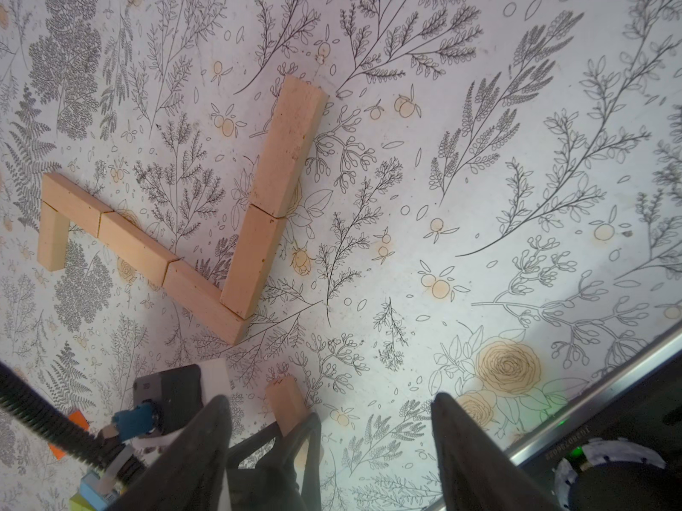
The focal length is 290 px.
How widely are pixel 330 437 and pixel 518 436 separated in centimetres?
15.0

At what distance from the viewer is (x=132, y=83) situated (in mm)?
250

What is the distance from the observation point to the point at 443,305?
20.8cm

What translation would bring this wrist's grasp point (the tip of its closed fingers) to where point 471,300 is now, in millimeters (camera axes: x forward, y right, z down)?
(106, 93, -20)

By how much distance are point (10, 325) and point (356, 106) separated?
568mm

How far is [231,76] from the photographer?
221 millimetres

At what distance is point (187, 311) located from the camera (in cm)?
28.7

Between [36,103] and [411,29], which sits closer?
[411,29]

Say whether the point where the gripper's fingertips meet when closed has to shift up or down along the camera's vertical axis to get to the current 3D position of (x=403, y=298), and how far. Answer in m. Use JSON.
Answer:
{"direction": "up", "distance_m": 0.019}

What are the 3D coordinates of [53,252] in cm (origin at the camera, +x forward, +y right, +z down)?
(31.6, -33.1, -0.3)

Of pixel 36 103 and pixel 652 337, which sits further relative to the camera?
pixel 36 103

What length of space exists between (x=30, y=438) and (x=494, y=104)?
0.758m

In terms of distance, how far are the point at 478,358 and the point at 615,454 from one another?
7.4 centimetres

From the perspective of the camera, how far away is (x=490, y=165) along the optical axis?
0.182 m

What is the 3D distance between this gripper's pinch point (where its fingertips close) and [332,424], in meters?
0.189

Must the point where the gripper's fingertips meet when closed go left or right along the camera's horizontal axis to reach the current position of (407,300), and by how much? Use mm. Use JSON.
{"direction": "right", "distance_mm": 52}

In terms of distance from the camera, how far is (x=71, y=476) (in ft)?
1.425

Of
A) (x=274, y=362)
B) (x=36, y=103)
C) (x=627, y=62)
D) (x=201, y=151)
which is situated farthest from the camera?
(x=36, y=103)

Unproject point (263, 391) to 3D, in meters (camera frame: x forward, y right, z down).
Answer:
(0.277, -0.075, 0.123)

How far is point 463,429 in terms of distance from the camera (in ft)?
0.257

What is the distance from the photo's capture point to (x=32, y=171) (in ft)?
1.045

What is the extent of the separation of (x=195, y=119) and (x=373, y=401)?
269 millimetres

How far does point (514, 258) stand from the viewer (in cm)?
18.9

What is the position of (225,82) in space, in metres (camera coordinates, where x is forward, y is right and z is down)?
(0.223, -0.092, -0.129)

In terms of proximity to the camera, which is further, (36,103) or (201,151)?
(36,103)

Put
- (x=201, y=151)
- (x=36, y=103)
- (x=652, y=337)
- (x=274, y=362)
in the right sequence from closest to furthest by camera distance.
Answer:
(x=652, y=337), (x=201, y=151), (x=274, y=362), (x=36, y=103)

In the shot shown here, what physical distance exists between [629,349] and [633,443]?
5.0cm
